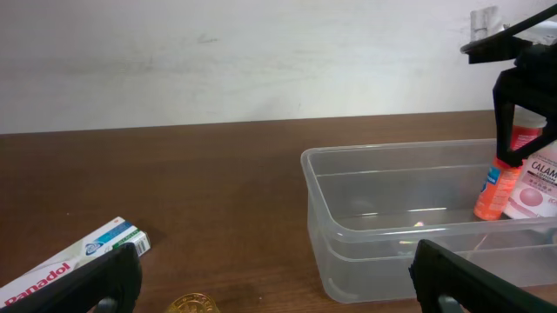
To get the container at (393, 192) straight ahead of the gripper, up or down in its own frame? down
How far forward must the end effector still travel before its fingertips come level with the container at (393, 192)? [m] 0.221 metres
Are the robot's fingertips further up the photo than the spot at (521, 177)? nope
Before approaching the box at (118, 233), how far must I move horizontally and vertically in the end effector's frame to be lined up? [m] left 0.172 metres and down 0.134 metres
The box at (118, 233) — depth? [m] 0.301 metres
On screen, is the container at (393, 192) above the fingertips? yep
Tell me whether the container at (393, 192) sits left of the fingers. nope
